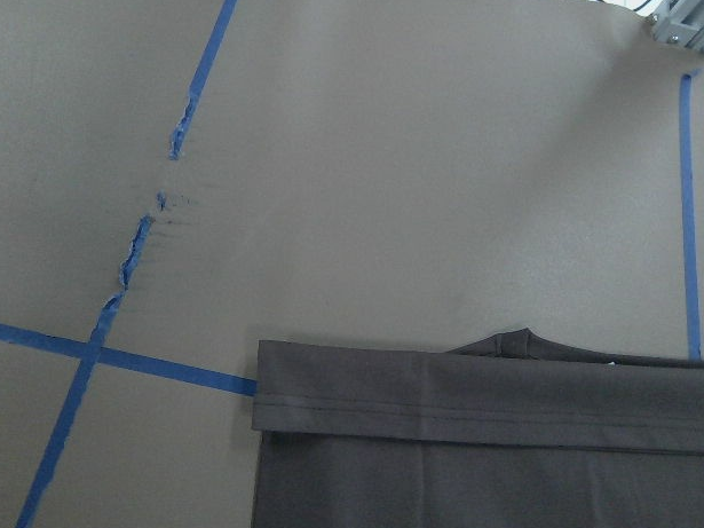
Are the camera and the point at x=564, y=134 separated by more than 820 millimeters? no
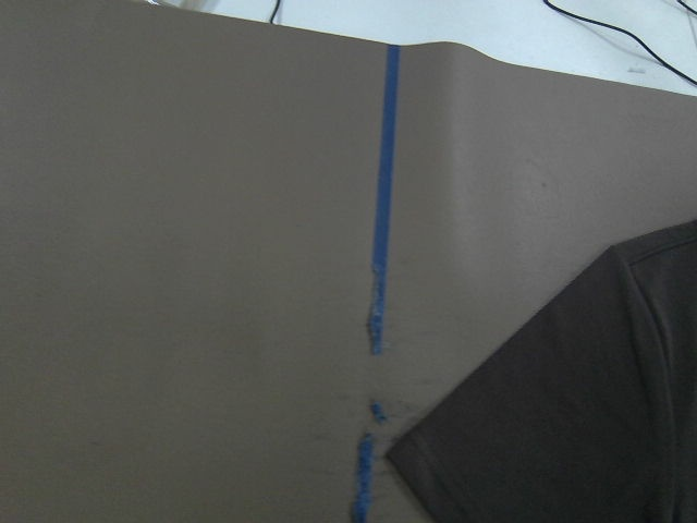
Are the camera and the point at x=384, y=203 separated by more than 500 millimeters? no
